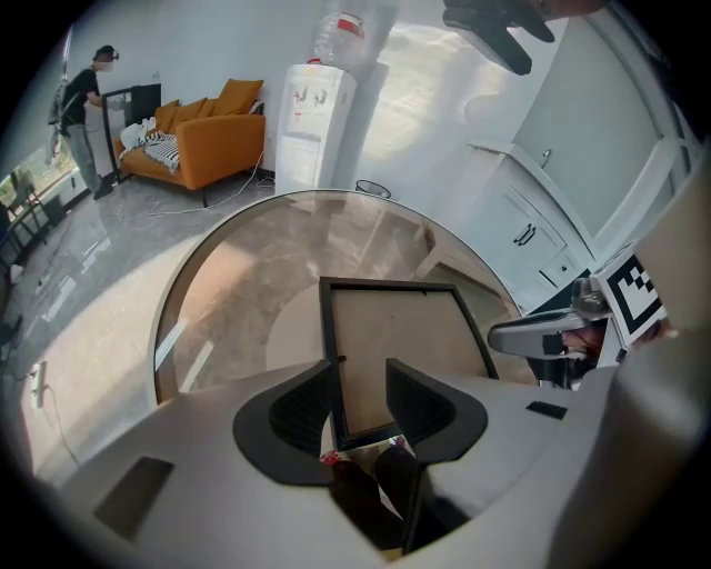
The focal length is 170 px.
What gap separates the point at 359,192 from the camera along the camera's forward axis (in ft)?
1.26

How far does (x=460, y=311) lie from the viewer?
211mm

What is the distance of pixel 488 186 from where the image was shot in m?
0.54

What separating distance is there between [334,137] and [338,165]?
0.842 feet

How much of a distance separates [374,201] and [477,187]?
0.58 m

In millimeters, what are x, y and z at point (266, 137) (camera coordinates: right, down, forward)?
(-690, -1101, 960)

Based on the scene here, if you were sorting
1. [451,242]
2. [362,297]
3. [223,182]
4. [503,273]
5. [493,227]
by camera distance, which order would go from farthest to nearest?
[223,182] > [503,273] > [493,227] > [451,242] > [362,297]

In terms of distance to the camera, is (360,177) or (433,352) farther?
(360,177)

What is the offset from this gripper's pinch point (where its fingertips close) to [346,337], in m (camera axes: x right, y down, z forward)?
(-0.018, 0.001, 0.045)

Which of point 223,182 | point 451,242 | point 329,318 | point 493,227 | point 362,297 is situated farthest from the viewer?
point 223,182

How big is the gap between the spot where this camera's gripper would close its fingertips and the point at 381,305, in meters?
0.08

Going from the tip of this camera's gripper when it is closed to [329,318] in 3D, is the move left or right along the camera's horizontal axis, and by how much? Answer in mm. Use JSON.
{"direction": "left", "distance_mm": 33}

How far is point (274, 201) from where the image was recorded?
0.27 m

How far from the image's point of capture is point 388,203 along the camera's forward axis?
16.06 inches

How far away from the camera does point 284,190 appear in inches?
37.14

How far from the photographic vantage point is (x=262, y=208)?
255 millimetres

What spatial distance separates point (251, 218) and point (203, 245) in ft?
0.29

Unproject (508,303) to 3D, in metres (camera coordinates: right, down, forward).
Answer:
(0.359, 0.056, 0.314)

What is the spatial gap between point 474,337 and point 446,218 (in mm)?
884

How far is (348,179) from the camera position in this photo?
1104 mm

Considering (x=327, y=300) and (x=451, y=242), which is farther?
(x=451, y=242)

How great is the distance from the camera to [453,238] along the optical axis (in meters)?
0.41

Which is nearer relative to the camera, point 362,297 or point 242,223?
point 362,297

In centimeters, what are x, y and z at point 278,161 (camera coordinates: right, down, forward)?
(-45.9, -70.2, 81.7)

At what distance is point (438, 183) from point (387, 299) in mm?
1150

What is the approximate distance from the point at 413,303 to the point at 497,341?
0.10m

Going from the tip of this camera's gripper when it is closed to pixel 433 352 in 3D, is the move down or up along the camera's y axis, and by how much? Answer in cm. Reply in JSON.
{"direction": "down", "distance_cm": 2.6}
